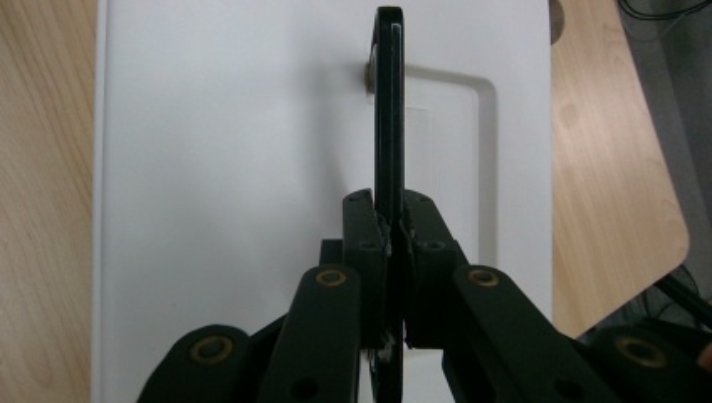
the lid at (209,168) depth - 16.9 cm.
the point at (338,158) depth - 18.7 cm.
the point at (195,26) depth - 16.4 cm.
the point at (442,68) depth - 19.9 cm.
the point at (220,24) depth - 16.7 cm.
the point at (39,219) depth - 18.5 cm.
